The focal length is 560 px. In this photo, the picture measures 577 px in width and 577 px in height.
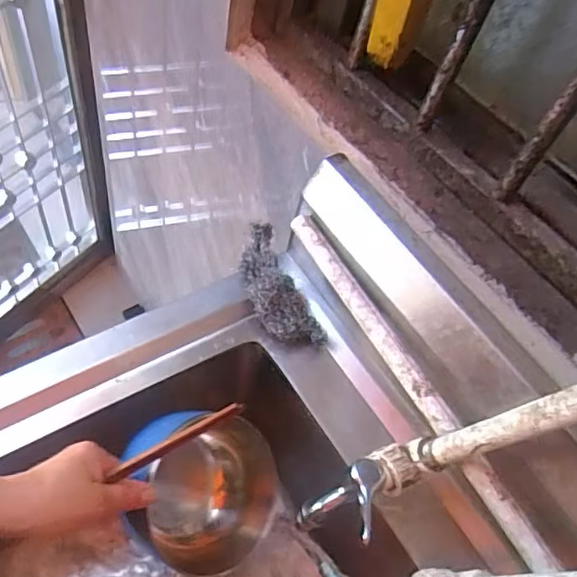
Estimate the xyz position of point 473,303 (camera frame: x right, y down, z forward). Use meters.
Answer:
(0.144, 0.013, 0.477)

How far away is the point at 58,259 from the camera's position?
1.339 meters

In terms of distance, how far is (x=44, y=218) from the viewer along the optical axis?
1226 mm

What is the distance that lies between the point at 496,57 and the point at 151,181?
96.8cm

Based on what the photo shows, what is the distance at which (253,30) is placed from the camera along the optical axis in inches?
26.71

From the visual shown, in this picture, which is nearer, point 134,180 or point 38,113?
point 38,113

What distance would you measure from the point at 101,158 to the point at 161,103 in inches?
7.97

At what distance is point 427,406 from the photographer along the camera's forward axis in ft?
1.567

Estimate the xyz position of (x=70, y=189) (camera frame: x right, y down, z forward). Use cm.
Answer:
(-51.1, -22.9, 124.8)

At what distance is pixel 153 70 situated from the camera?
1.127 m

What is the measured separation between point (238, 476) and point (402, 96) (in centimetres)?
40.6

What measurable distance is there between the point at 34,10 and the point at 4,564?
0.857 m

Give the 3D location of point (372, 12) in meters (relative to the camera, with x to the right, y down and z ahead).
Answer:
(0.074, -0.258, 0.563)

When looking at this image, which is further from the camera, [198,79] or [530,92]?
[198,79]

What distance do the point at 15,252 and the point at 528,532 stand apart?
4.576 feet

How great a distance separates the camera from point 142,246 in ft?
4.873

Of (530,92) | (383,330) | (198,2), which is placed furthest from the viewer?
(198,2)

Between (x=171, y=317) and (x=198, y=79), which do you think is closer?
(x=171, y=317)

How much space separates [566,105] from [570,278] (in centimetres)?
14.0

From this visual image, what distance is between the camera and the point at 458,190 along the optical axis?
562 millimetres

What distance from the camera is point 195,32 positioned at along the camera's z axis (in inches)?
42.15

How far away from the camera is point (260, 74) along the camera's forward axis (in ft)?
2.091

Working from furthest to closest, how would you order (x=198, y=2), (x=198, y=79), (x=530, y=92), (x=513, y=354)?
(x=198, y=79)
(x=198, y=2)
(x=530, y=92)
(x=513, y=354)
